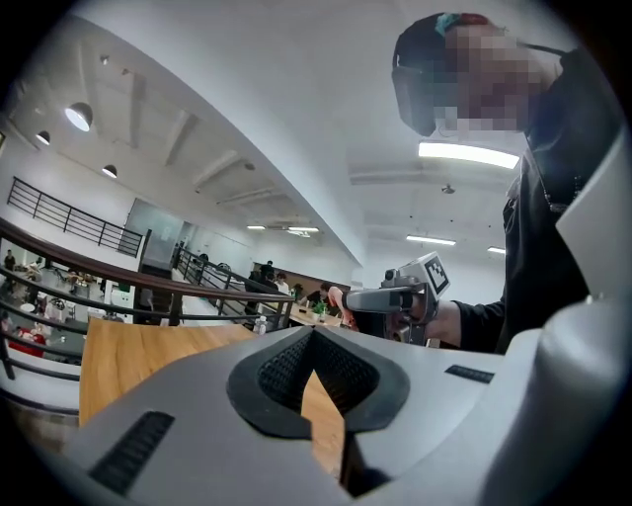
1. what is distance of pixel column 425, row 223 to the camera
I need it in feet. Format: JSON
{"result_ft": 9.9}
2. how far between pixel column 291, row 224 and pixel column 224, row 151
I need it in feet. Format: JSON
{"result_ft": 9.9}
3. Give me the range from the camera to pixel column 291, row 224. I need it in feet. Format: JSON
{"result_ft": 16.8}
